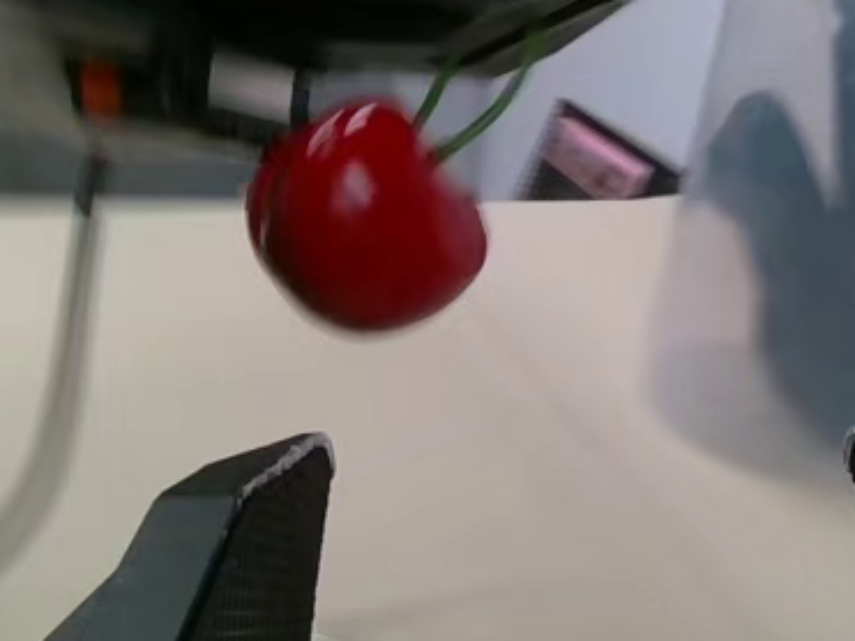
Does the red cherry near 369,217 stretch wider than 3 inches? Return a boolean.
False
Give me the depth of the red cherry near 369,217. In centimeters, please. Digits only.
12.8
